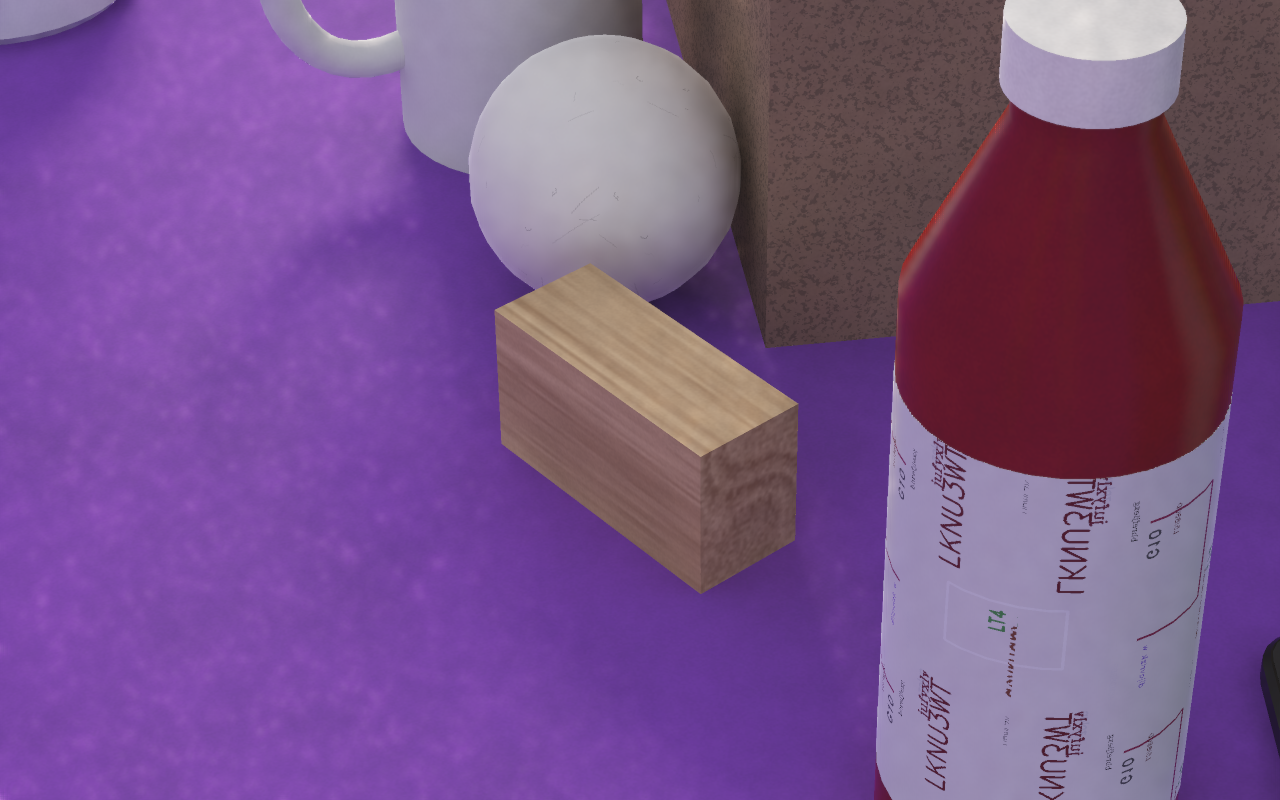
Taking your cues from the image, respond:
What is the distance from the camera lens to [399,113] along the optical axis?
82.4 cm

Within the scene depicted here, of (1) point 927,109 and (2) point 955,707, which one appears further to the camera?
(1) point 927,109

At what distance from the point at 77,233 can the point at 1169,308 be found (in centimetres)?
35.9

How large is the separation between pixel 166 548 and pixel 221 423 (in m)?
0.05

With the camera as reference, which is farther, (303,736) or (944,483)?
(303,736)

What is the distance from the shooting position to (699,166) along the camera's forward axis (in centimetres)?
71.3

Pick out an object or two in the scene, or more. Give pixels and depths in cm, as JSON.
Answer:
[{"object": "bottle", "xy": [1057, 433], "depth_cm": 51.3}]

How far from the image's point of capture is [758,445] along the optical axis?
0.65 meters

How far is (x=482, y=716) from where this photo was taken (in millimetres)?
634

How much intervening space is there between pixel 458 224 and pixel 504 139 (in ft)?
0.23

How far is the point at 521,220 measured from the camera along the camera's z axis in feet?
2.34

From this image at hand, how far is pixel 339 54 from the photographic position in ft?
2.60

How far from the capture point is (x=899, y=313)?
532mm

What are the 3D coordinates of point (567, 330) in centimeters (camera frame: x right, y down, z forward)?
(-1.6, -1.6, 67.7)

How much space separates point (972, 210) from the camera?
0.51 m

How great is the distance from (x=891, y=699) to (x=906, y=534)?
4.4 cm

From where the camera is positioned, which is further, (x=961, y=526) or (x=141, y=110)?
(x=141, y=110)

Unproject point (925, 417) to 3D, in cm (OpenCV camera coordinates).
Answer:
(5.0, 0.3, 53.0)
